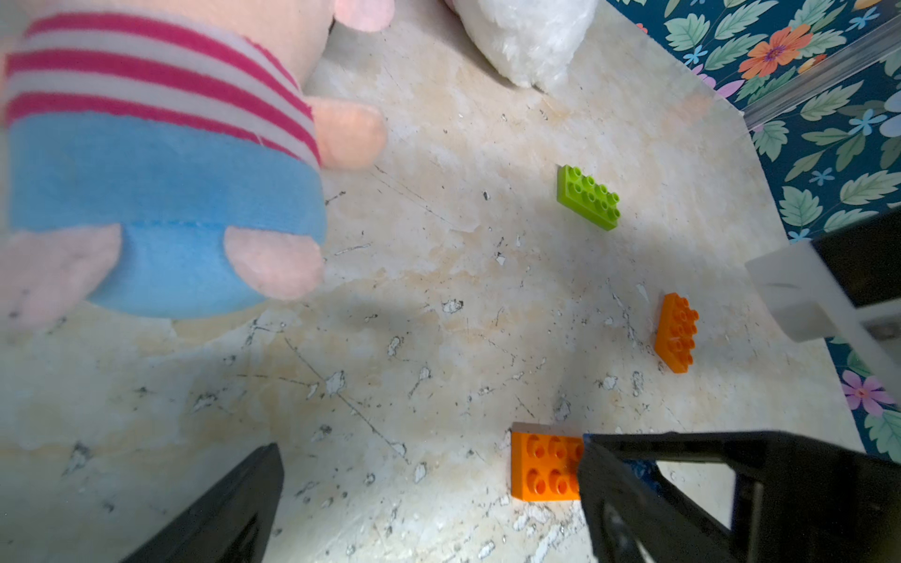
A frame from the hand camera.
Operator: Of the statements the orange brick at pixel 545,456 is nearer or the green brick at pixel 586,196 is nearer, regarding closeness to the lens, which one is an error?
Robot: the green brick is nearer
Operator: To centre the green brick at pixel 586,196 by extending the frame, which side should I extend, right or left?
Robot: right
